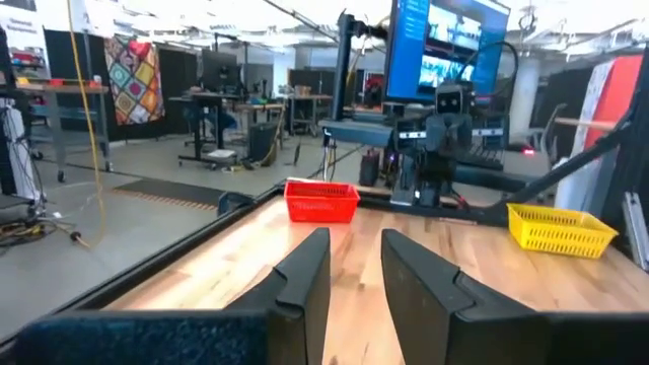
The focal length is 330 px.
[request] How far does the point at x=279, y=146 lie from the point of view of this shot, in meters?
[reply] 5.172m
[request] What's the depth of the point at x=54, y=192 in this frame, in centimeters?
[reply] 311.9cm
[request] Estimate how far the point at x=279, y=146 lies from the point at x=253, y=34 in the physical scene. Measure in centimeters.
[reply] 186.7cm
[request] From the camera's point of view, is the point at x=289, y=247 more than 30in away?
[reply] no
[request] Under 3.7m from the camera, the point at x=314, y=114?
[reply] no
